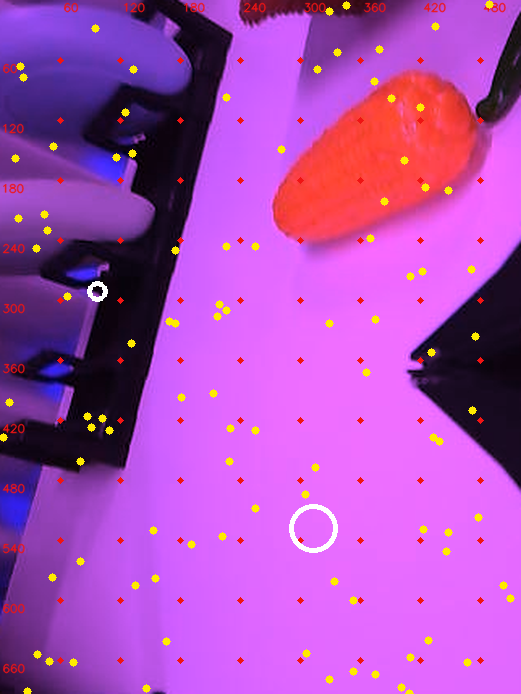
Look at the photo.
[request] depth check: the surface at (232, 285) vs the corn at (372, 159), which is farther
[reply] That would be the surface at (232, 285).
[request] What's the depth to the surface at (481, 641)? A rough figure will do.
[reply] The camera is 236 mm from the surface at (481, 641).
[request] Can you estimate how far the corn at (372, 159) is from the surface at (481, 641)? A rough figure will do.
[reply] My estimate is 194 mm.
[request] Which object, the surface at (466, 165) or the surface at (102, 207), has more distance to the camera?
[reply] The surface at (102, 207) sits farther back.
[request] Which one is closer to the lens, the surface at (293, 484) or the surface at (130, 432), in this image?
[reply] The surface at (293, 484), I think.
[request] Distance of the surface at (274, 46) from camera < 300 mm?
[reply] No.
